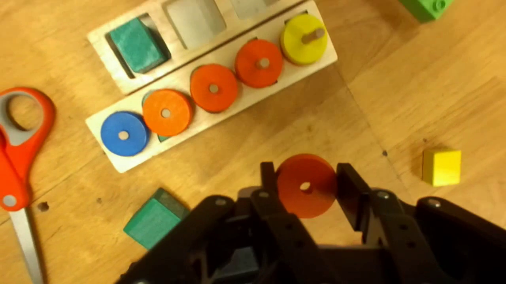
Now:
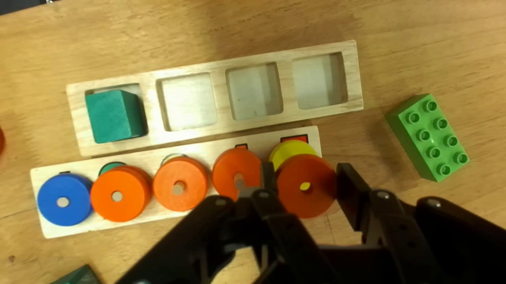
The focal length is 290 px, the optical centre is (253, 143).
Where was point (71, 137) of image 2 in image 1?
[108, 83]
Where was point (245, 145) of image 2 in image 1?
[255, 38]
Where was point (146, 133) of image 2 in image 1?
[169, 57]
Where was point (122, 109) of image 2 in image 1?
[144, 35]
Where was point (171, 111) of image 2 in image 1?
[183, 31]
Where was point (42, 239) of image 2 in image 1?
[117, 177]
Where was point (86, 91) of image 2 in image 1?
[105, 34]
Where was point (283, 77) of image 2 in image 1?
out of view
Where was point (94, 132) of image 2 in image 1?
[128, 66]
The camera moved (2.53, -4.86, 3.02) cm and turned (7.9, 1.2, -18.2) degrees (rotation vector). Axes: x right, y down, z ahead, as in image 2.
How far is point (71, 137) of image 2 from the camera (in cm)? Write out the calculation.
In image 1: (108, 83)
Lens distortion: small
With the camera's turn undone = (108, 83) rotated by (-7.9, -1.2, 18.2) degrees = (124, 81)
Shift in y = 81 - 137 = -56 px
Pixels from centre = 81 - 143 = -62 px
Depth = (focal length * move down - pixels from centre * move ahead) / shift = (290 * (-4.86) - (-62) * 3.02) / (-56) = (-1409.4 - (-187.24)) / (-56) = -1222.16 / (-56) = 21.8 cm
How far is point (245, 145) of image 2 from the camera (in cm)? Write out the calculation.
In image 1: (255, 38)
Lens distortion: small
With the camera's turn undone = (255, 38) rotated by (-7.9, -1.2, 18.2) degrees = (274, 85)
Shift in y = 85 - 145 = -60 px
Pixels from centre = 85 - 143 = -58 px
Depth = (focal length * move down - pixels from centre * move ahead) / shift = (290 * (-4.86) - (-58) * 3.02) / (-60) = (-1409.4 - (-175.16)) / (-60) = -1234.24 / (-60) = 20.6 cm
